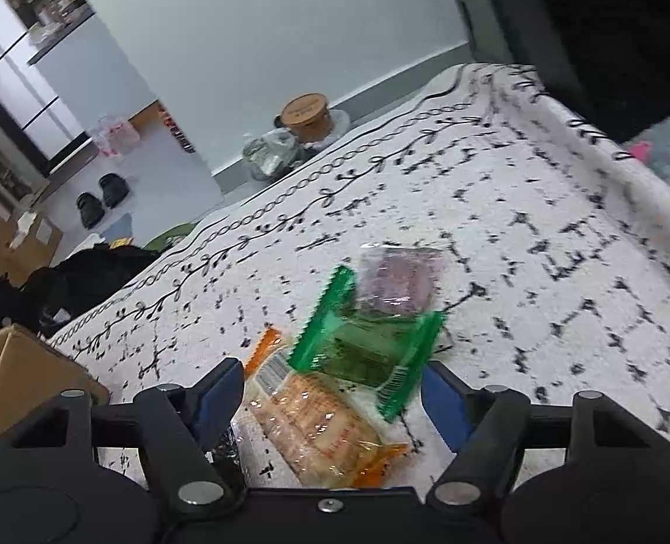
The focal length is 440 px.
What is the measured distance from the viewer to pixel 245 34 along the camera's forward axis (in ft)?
3.534

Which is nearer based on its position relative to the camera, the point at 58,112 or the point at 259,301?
the point at 259,301

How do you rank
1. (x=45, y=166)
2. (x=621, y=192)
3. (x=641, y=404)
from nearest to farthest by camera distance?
(x=641, y=404), (x=621, y=192), (x=45, y=166)

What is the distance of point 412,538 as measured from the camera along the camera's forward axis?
0.160 feet

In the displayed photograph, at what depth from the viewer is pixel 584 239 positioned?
0.633 ft

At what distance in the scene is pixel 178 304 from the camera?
1.082ft

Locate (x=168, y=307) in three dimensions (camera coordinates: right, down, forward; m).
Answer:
(-0.133, 0.029, 0.333)

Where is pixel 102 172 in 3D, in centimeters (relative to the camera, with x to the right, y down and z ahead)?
(-127.0, -53.8, 210.6)

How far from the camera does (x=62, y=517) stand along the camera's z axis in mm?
44

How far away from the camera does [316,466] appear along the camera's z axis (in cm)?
17.6

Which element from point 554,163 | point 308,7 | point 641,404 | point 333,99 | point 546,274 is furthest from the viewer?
point 333,99

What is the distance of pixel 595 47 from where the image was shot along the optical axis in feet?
0.563

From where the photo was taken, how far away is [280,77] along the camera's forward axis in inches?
46.84

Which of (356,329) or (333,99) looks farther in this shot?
(333,99)

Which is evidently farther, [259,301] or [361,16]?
[361,16]

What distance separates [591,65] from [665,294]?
0.118 metres

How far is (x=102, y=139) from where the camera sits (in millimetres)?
2079

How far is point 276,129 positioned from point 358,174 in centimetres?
94.1

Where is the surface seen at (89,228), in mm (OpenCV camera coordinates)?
(-1059, -185, 1676)

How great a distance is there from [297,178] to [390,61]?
1.061 metres

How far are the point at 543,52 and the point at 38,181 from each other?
3356 millimetres

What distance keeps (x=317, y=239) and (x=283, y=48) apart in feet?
3.446

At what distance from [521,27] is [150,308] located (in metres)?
0.337
